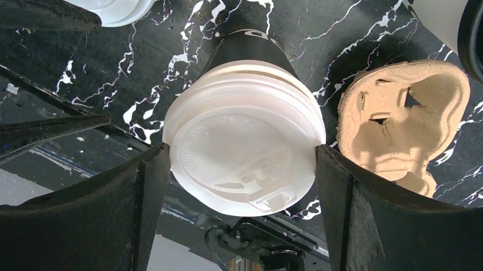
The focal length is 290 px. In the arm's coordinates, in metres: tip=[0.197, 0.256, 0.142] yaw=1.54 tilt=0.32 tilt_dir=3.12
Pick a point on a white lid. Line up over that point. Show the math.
White lid: pixel (243, 129)
Spot straight below the gripper: (242, 149)
Error right in the picture ≈ 0.002 m
Error up in the picture ≈ 0.015 m
Picture right, in the arm's axes = (cos(yaw), sin(yaw)) = (cos(1.54), sin(1.54)) = (0.031, 1.000)
Picture up, in the arm's axes = (-sin(yaw), cos(yaw)) = (-1.000, 0.031)
Move = error right · picture right + error up · picture up = 0.002 · (0.031, 1.000) + 0.015 · (-1.000, 0.031) = (-0.015, 0.002) m
Target = tip + move = (0.197, 0.256) + (-0.015, 0.002) = (0.182, 0.258) m
Length of the move = √((-0.015)² + 0.002²) = 0.015 m
Lined up before the move (within 0.02 m)? 0.015 < 0.02, so yes
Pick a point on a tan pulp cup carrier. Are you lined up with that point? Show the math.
Tan pulp cup carrier: pixel (395, 134)
Spot straight below the gripper: (242, 149)
Error right in the picture ≈ 0.145 m
Error up in the picture ≈ -0.069 m (as if seen from straight overhead; perspective puts the point's pixel above the landing spot)
Picture right, in the arm's axes = (cos(yaw), sin(yaw)) = (cos(1.54), sin(1.54)) = (0.031, 1.000)
Picture up, in the arm's axes = (-sin(yaw), cos(yaw)) = (-1.000, 0.031)
Move = error right · picture right + error up · picture up = 0.145 · (0.031, 1.000) + (-0.069) · (-1.000, 0.031) = (0.073, 0.143) m
Target = tip + move = (0.197, 0.256) + (0.073, 0.143) = (0.270, 0.399) m
Length of the move = √(0.073² + 0.143²) = 0.161 m
Lined up (within 0.02 m)? 0.161 ≥ 0.02, so no
